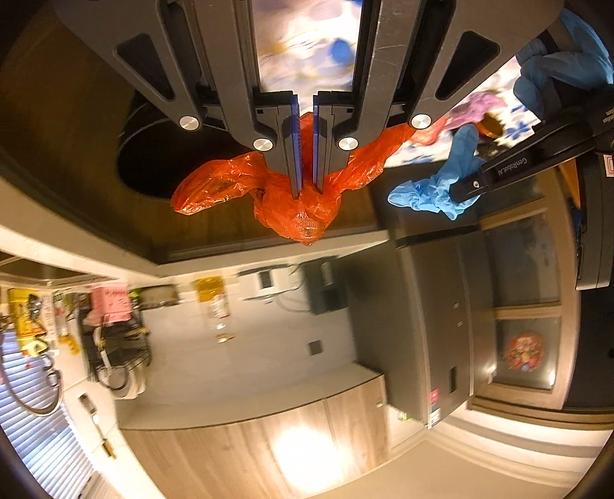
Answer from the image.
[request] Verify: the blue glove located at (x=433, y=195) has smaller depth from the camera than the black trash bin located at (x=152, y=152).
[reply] Yes.
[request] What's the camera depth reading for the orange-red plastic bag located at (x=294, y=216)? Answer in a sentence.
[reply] Relative to the camera, the orange-red plastic bag located at (x=294, y=216) sits at a depth of 14.6cm.
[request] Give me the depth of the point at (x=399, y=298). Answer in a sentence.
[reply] Relative to the camera, the point at (x=399, y=298) sits at a depth of 103.8cm.
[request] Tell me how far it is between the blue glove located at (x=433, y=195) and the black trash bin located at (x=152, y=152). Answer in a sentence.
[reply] The black trash bin located at (x=152, y=152) lies at a distance from the blue glove located at (x=433, y=195) of about 42.1cm.
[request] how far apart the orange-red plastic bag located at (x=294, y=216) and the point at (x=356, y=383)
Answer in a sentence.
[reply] The real-world distance between the orange-red plastic bag located at (x=294, y=216) and the point at (x=356, y=383) is approximately 128.9cm.
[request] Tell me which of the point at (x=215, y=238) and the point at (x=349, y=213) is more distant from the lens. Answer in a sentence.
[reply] Of the point at (x=215, y=238) and the point at (x=349, y=213), the one sitting further away is the point at (x=349, y=213).
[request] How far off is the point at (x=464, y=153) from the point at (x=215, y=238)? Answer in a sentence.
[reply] The actual distance between the point at (x=215, y=238) and the point at (x=464, y=153) is close to 83.2cm.
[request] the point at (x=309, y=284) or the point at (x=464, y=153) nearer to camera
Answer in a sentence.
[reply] Looking at the point at (x=309, y=284) and the point at (x=464, y=153), what sits nearer the lens is the point at (x=464, y=153).
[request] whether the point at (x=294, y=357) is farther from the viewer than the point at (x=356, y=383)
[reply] Yes.
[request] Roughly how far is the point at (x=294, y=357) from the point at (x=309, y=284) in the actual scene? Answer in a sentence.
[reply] The segment joining the point at (x=294, y=357) and the point at (x=309, y=284) has a length of 50.1cm.
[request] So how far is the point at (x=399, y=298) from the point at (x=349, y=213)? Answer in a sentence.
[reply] A string stretched from the point at (x=399, y=298) to the point at (x=349, y=213) would measure 45.9cm.
